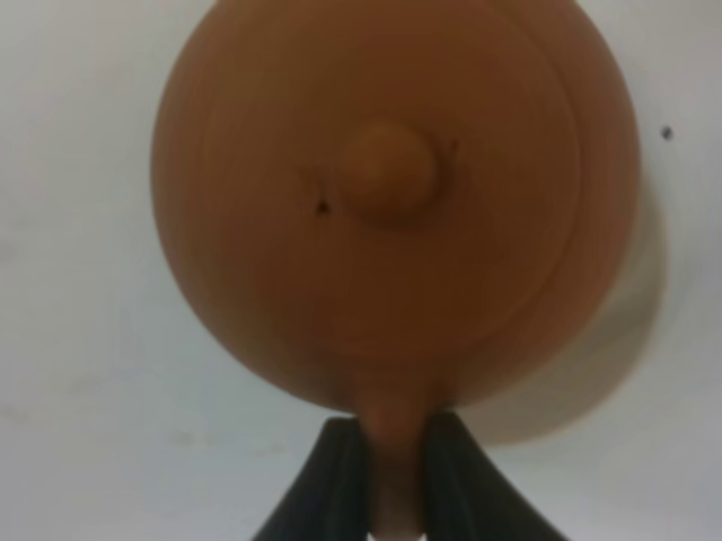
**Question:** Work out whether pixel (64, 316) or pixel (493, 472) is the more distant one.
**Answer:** Pixel (64, 316).

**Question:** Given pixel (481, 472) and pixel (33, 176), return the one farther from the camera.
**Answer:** Pixel (33, 176).

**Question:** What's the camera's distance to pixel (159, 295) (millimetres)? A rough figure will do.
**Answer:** 220 mm.

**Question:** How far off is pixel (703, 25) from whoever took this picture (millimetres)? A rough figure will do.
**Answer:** 204 mm.

